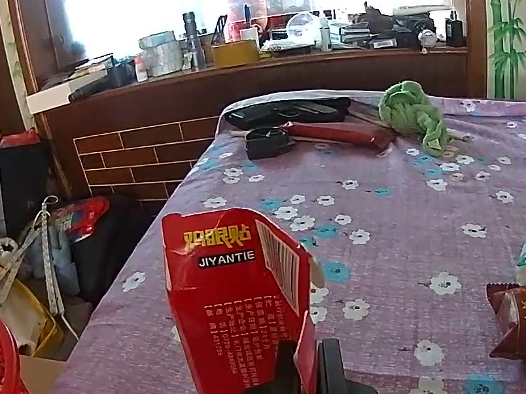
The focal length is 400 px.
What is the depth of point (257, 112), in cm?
62.0
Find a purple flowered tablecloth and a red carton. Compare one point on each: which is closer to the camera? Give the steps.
Purple flowered tablecloth: at (396, 218), depth ≈ 36.4 cm
Red carton: at (226, 296), depth ≈ 11.2 cm
Compare the depths: 11.2 < 36.4
Closer: red carton
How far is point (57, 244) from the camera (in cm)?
84.9
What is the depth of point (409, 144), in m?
0.521
